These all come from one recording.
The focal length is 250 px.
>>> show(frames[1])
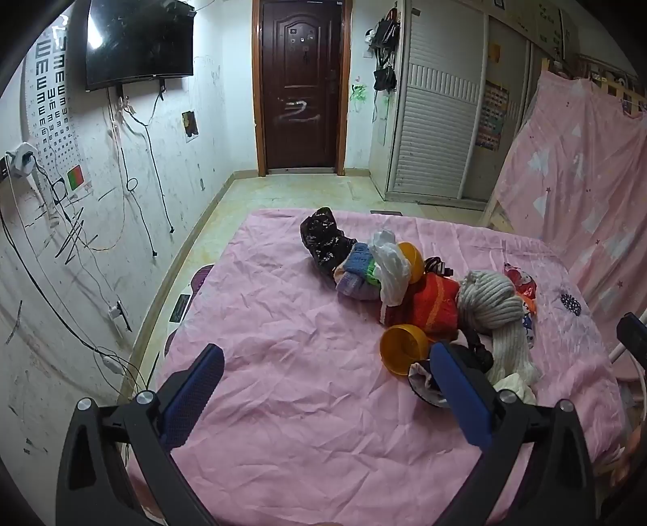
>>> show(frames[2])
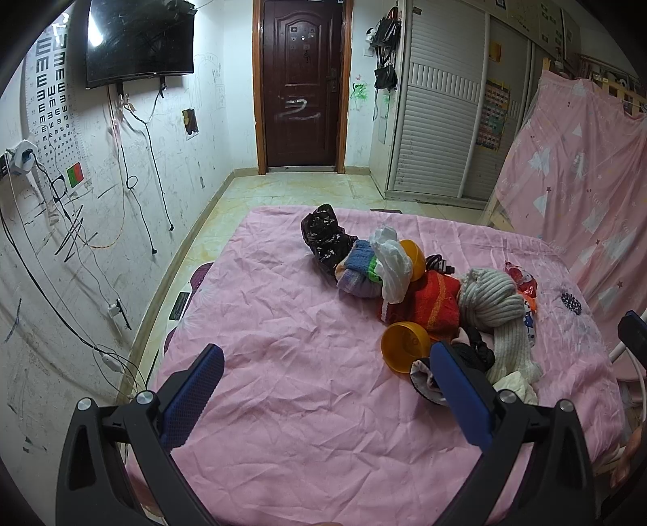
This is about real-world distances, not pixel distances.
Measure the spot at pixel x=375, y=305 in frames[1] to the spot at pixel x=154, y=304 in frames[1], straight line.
1.25 metres
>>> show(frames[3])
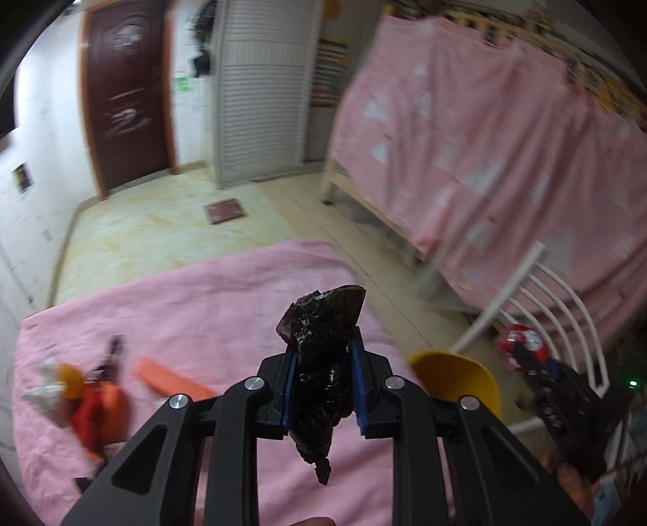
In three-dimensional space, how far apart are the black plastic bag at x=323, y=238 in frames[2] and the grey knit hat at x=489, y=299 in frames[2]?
0.18 metres
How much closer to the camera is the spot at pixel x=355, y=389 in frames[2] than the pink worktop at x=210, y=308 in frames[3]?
0.09 metres
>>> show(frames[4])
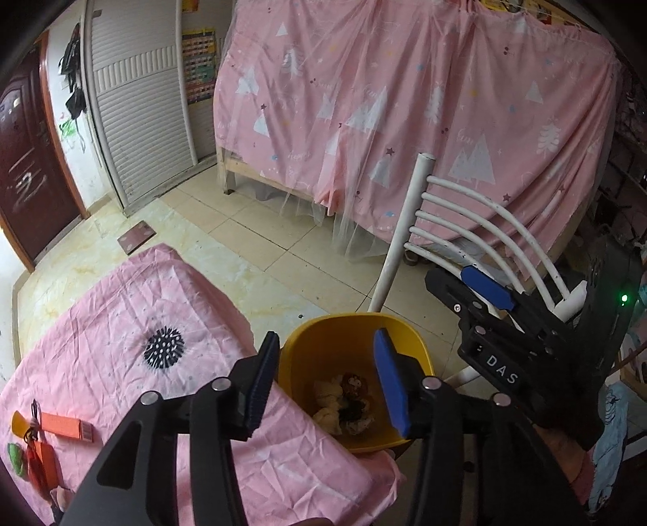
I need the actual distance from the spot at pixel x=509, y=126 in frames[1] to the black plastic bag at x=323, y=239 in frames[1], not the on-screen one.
2.54 metres
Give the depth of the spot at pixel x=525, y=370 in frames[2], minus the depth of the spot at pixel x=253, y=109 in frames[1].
-1.79 metres
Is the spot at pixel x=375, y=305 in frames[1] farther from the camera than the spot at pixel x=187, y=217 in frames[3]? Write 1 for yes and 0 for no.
0
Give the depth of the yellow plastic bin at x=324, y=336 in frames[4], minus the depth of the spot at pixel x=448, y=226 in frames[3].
-0.65 metres
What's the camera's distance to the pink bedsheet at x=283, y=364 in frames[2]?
0.19 metres
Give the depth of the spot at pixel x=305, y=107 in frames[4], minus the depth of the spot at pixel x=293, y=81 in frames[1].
-0.82 metres
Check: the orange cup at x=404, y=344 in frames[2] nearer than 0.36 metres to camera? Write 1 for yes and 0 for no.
1
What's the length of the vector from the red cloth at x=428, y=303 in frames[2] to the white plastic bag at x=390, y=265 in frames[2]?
0.05 metres
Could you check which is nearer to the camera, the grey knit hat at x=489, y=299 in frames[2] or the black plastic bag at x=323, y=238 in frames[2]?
the grey knit hat
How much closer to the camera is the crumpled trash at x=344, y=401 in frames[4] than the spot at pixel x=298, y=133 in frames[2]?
1.76 metres
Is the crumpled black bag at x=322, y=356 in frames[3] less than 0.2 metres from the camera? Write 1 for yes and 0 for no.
1
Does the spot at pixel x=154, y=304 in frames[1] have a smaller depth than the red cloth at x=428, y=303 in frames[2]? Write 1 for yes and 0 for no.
0
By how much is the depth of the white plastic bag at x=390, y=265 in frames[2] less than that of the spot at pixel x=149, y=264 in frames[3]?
1.04 metres
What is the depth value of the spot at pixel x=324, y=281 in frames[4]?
1.24 metres
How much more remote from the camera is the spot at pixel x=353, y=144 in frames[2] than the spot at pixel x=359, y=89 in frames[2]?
0.43 metres
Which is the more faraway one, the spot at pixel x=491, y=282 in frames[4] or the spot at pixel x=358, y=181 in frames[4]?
the spot at pixel x=358, y=181 in frames[4]
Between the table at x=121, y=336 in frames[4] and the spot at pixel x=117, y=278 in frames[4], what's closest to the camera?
the table at x=121, y=336 in frames[4]
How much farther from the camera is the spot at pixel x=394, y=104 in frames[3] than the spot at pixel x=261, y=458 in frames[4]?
0.93 metres
